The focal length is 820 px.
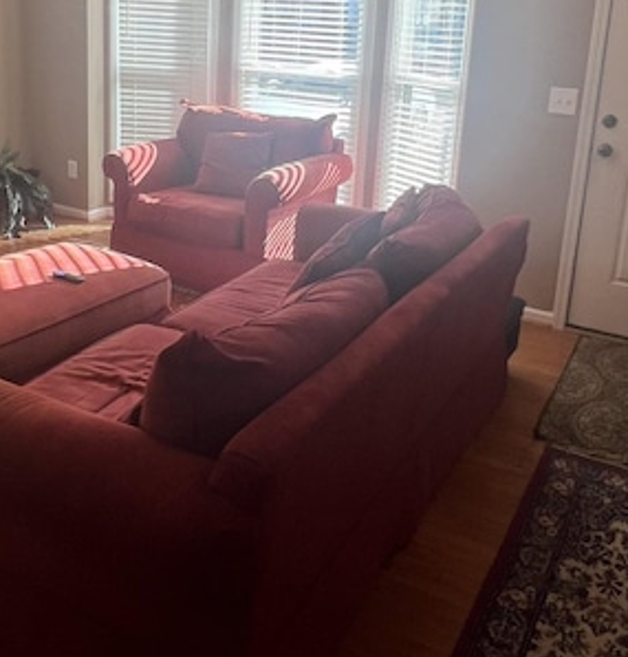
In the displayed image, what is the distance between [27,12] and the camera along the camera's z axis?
556 centimetres

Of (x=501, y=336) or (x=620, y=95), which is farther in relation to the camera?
(x=620, y=95)

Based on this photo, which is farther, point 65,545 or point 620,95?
point 620,95

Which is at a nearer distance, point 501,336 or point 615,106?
point 501,336

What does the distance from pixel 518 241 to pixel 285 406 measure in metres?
1.74

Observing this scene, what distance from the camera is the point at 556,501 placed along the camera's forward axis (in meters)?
2.72

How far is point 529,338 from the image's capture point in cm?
410

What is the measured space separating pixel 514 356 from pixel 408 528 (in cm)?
168

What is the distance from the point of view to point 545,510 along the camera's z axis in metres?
2.67

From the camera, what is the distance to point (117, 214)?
4592mm

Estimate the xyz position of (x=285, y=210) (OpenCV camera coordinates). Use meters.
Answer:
(-0.16, -0.63, 4.29)

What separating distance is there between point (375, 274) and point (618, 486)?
4.17 ft

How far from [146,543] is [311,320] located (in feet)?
1.98

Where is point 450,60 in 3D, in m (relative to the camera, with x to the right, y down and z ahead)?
(0.77, -1.53, 4.63)

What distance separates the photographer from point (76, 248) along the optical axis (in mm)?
3332

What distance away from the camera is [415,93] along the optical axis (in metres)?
4.89

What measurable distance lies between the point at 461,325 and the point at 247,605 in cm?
125

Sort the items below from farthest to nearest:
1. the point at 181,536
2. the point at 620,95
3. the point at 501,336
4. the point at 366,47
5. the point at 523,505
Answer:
1. the point at 366,47
2. the point at 620,95
3. the point at 501,336
4. the point at 523,505
5. the point at 181,536

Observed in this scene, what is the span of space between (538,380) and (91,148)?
142 inches

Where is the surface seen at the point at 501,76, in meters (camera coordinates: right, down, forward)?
(0.93, -1.26, 4.06)

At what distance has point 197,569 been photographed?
4.54 ft

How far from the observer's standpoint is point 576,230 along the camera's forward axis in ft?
13.4

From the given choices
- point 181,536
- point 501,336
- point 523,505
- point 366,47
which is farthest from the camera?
point 366,47
